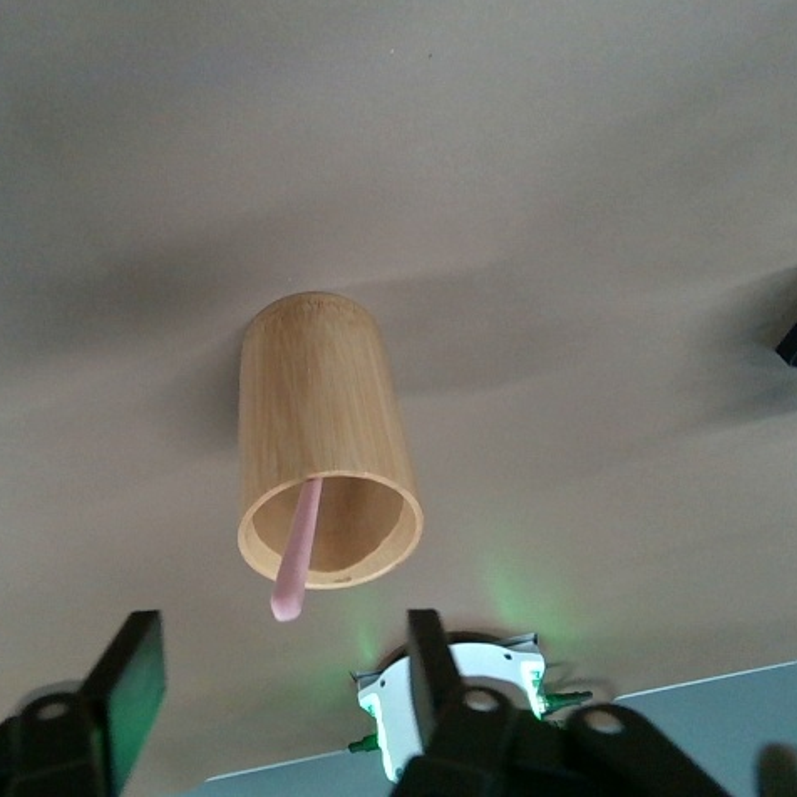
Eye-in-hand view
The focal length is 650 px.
(1) The chopstick at pixel (297, 555): still ahead of the fingertips after they advance 1.4cm in the direction they face? Answer in JSON.
Solution: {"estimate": true}
(2) Calculate the end-effector-frame translation, excluding approach, that aligns the gripper with the chopstick at pixel (297, 555). Give it in cm. No need to be exact. Answer in JSON. Use signs: + is right and up.
Solution: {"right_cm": 0, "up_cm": 1}
